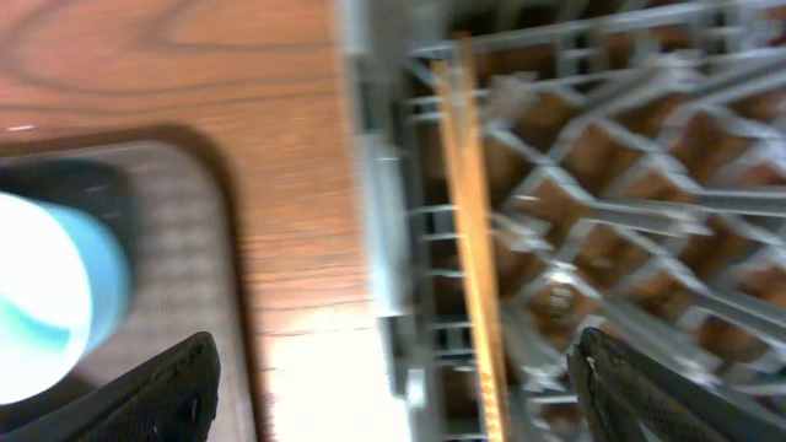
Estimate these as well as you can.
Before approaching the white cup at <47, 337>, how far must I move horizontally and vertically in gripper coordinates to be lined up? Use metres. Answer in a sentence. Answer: Go 0.231 meters left and 0.111 meters down.
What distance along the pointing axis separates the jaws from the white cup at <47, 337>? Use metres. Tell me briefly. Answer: 0.135 meters in the pointing direction.
